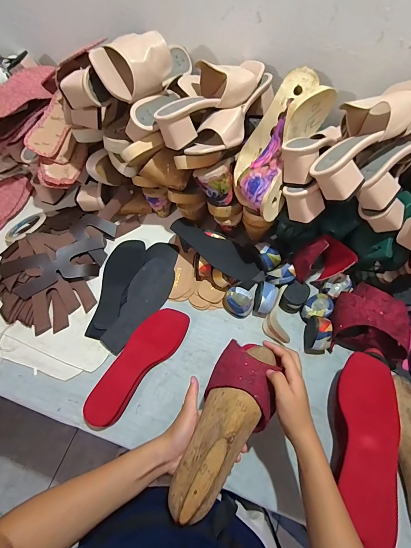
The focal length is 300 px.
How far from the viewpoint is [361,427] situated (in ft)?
1.519

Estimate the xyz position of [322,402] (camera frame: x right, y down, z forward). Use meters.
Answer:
(0.211, 0.231, 0.552)

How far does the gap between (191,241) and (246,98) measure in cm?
28.3

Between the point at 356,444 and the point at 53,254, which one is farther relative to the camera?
the point at 53,254

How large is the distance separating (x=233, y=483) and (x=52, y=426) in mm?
1043

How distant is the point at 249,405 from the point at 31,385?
16.17 inches

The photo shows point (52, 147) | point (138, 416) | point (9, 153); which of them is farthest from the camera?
point (9, 153)

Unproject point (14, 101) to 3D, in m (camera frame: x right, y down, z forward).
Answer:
(-0.394, -0.356, 0.623)

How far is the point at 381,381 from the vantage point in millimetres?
489

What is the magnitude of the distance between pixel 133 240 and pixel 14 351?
323 mm

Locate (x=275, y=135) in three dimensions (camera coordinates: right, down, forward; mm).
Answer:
(123, -241, 529)

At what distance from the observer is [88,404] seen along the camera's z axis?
0.520 m

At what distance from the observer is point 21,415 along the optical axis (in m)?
1.247

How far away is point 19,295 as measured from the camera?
2.021 ft

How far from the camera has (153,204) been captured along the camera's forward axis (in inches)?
26.87

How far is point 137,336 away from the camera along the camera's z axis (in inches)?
22.75

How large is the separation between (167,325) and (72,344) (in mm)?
193

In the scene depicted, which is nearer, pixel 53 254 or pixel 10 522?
pixel 10 522

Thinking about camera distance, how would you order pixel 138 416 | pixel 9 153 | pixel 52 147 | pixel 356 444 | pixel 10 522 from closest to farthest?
pixel 10 522 < pixel 356 444 < pixel 138 416 < pixel 52 147 < pixel 9 153

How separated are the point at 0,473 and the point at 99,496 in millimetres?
1150

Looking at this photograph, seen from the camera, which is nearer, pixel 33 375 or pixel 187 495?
pixel 187 495

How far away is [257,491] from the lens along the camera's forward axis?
48.3cm

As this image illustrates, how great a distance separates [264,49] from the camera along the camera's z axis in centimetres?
56.1
